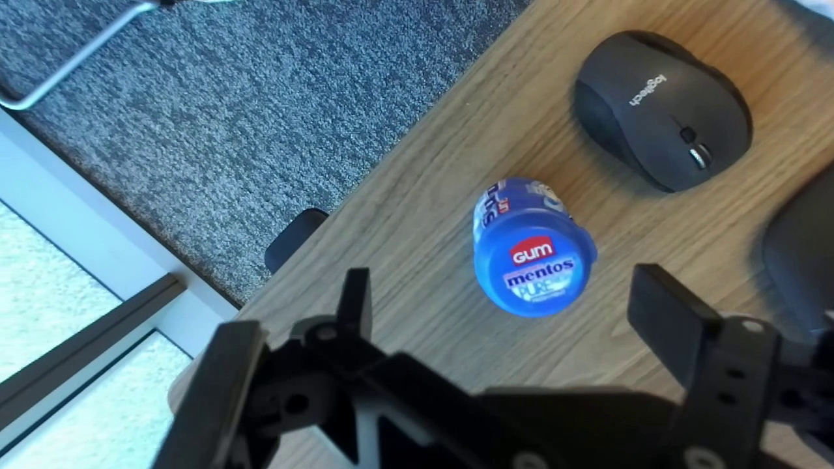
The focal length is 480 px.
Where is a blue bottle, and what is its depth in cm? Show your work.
Position in the image: (534, 246)
Edge pixels: (481, 286), (568, 213)
Apparent size = √((568 - 481)² + (286 - 213)²) = 114 px
Physical size ≈ 5.5 cm
Distance = focal length × physical size / apparent size = 480 × 5.5 / 114 = 23.2 cm
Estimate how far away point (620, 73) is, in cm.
26.2
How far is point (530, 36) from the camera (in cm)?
28.5
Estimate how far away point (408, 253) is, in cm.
33.7
